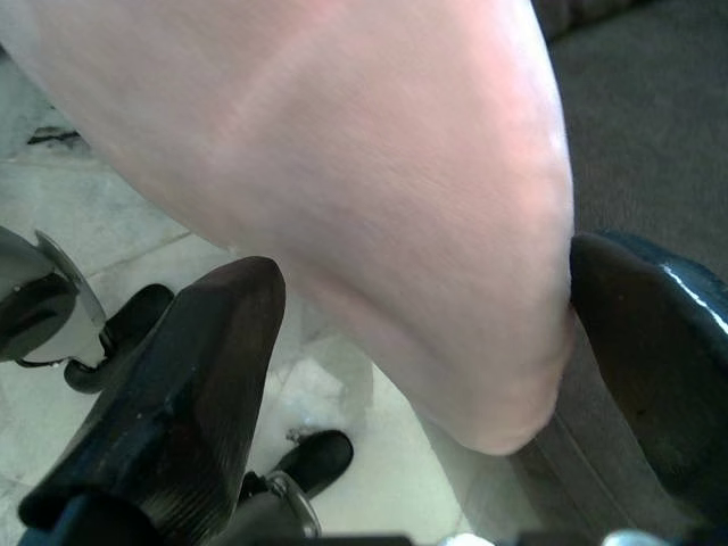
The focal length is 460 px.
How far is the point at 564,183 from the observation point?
0.256ft

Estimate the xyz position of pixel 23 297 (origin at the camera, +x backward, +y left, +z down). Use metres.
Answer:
(-0.380, 0.283, 0.028)

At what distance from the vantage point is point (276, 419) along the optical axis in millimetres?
657

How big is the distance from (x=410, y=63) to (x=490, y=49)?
1.2 centimetres

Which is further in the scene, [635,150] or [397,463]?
[397,463]

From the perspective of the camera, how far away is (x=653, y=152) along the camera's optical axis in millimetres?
317

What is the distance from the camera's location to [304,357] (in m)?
0.682

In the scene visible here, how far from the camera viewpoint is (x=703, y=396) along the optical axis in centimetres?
6.3

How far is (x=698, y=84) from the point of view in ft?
1.078

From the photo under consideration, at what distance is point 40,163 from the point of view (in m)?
0.787

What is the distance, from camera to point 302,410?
2.171 feet

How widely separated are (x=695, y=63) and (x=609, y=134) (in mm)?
89

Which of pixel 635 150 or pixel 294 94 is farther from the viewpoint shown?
pixel 635 150

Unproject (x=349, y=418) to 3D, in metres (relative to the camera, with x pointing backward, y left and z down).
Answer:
(-0.661, 0.018, 0.222)

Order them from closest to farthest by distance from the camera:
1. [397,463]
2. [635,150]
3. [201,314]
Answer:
[201,314]
[635,150]
[397,463]

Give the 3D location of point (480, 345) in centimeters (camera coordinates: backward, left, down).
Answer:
(-9.6, -2.5, 1.7)

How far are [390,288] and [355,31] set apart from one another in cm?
4.9

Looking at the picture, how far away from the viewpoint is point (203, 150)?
105 millimetres

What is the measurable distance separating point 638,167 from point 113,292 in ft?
2.333

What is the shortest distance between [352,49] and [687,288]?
6.2 cm

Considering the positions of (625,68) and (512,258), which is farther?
(625,68)

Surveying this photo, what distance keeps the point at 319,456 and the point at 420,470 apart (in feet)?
0.484

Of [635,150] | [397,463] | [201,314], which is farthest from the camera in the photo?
[397,463]
